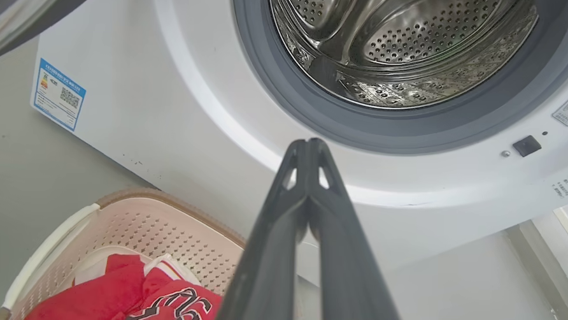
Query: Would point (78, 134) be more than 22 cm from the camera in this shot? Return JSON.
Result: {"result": true}
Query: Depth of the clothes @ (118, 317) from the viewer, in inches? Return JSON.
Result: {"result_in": 15.6}
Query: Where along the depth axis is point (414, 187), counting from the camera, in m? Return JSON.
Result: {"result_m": 0.406}
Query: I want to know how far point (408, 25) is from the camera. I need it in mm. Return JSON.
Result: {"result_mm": 627}
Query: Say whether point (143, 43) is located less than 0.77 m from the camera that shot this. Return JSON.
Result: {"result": true}
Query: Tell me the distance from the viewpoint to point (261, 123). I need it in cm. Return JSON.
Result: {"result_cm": 40.8}
